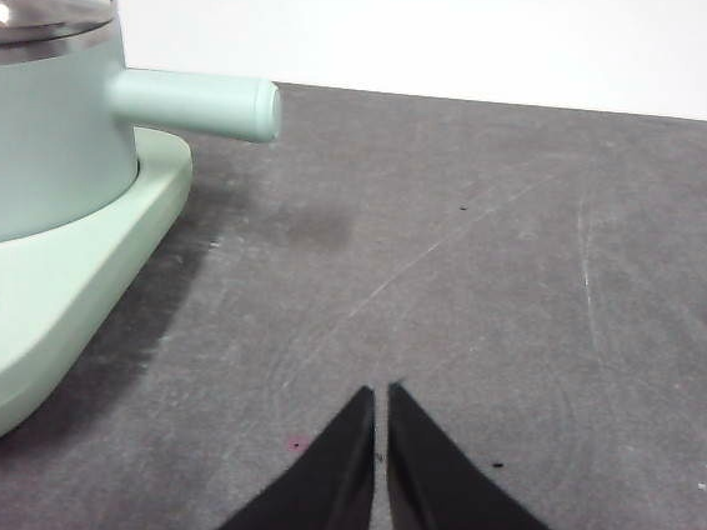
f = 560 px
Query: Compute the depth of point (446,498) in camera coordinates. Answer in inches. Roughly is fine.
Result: 3
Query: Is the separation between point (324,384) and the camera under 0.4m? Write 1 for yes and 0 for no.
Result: 1
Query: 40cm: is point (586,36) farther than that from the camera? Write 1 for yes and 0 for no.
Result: 1
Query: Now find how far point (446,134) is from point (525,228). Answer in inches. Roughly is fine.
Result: 8
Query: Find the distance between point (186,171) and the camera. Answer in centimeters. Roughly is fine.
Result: 36
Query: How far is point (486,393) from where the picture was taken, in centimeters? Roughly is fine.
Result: 28
